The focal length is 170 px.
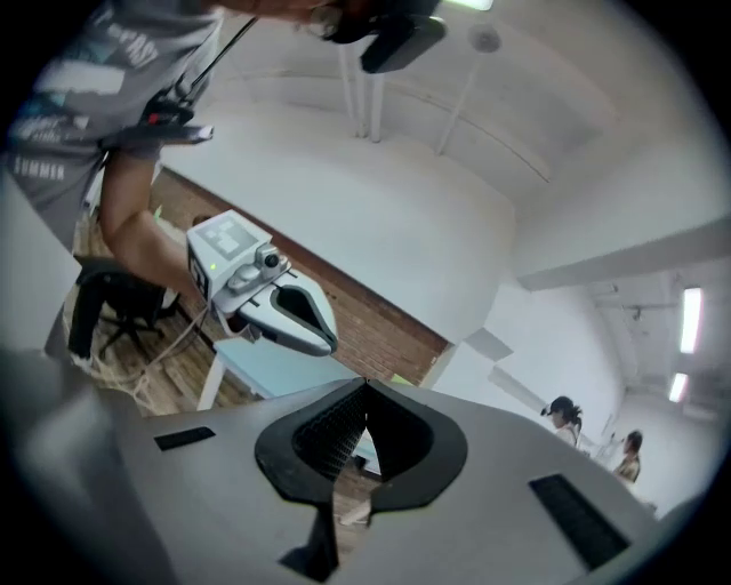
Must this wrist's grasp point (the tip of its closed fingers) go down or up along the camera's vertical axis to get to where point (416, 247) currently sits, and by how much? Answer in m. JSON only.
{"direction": "up", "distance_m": 0.450}

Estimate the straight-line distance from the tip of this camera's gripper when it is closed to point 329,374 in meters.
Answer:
1.153

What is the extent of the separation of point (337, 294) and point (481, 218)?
1526 mm

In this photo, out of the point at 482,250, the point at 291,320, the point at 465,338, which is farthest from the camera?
the point at 482,250

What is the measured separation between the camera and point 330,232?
136.5 cm

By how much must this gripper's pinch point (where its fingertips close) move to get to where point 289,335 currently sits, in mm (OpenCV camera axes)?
(-71, -13, 58)

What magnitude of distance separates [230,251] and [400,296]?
1248 millimetres

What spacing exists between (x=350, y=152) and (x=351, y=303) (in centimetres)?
150.6

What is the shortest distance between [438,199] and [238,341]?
185.0cm

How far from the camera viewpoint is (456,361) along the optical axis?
1236 millimetres

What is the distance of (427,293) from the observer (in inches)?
52.19

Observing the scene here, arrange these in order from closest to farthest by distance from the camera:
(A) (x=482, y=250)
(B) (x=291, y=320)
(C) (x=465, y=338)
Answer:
(B) (x=291, y=320)
(C) (x=465, y=338)
(A) (x=482, y=250)

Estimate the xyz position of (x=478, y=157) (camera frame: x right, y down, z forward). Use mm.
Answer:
(1110, -1377, 1255)

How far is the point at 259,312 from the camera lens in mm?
163

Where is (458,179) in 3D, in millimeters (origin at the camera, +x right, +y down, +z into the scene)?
(928, -1164, 1417)

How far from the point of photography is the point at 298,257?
1484mm

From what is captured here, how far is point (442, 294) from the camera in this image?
1.325 meters

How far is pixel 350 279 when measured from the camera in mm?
1471

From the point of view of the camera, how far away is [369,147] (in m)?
1.441

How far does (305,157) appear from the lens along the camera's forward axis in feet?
4.718

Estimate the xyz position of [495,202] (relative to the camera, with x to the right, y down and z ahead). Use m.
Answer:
(1.329, -0.959, 1.405)

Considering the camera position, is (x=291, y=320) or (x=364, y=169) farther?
(x=364, y=169)

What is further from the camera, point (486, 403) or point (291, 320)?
point (486, 403)

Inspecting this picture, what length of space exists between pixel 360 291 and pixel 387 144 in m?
1.562

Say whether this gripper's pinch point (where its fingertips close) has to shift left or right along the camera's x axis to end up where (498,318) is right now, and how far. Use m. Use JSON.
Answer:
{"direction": "right", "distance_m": 1.004}

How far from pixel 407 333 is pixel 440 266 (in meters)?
0.624

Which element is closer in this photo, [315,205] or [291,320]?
[291,320]
